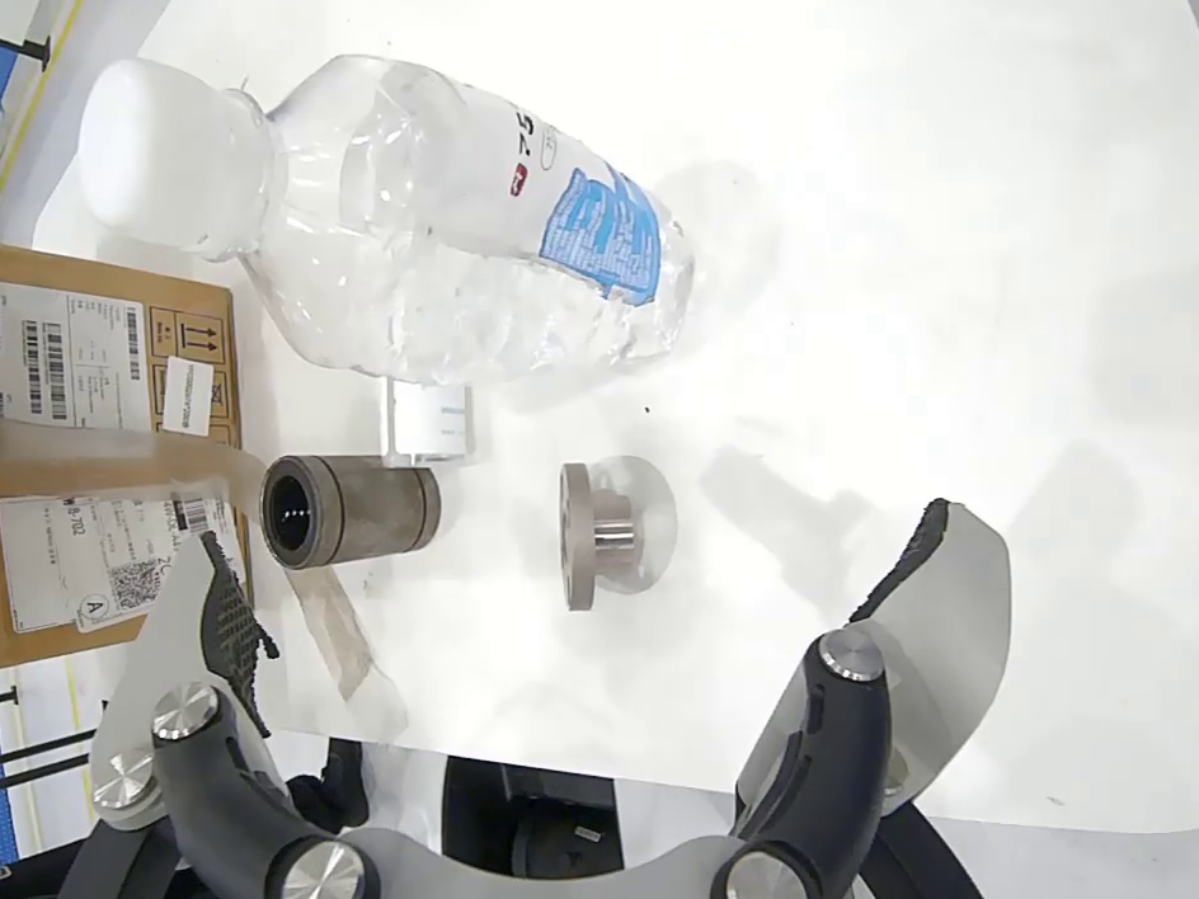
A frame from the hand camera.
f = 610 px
> Does the right side of the frame lie nearer to the white bottle seen at <418, 229> than the left side does?
No
> Suppose a depth-based mist overlay is applied to the picture. Which of the dark metal cylinder seen at <328, 508> or the white bottle seen at <418, 229> would be hidden more by the mist?
The dark metal cylinder
> Considering only the dark metal cylinder seen at <328, 508> and the white bottle seen at <418, 229>, is the dark metal cylinder seen at <328, 508> in the background or the foreground?
The background
> As a diptych made by cutting this image in two, which panel omits the white bottle seen at <418, 229>, left or right?
Right
